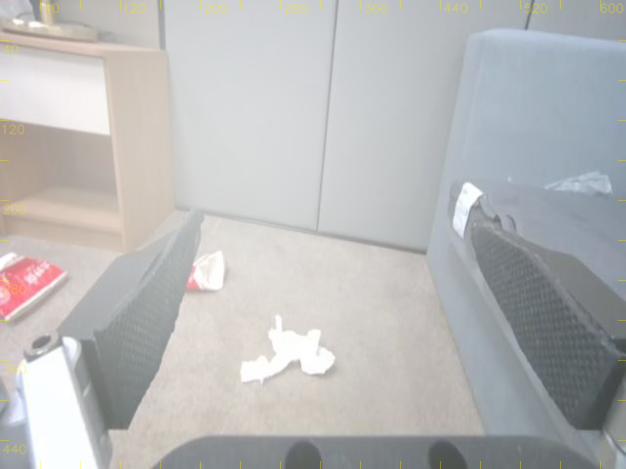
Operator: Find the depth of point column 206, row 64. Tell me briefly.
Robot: The depth is 43 inches.
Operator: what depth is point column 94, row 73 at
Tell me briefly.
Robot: Close to 32 inches.
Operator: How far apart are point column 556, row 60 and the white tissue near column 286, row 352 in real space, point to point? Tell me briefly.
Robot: About 34 inches apart.
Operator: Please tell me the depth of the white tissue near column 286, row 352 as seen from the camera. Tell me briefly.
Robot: Looks like 28 inches.
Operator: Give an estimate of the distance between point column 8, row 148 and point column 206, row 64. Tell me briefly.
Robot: roughly 25 inches
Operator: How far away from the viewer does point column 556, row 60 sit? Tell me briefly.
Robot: About 32 inches from the camera.
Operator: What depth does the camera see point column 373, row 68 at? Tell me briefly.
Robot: 41 inches.
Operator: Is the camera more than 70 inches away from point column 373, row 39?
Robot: no
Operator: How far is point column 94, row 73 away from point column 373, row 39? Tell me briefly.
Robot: Straight line: 31 inches.
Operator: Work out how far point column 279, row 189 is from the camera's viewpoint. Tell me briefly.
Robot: Somewhere near 47 inches.
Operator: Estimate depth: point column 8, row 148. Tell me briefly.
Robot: About 38 inches from the camera.
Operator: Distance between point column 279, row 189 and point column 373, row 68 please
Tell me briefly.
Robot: Straight line: 18 inches.
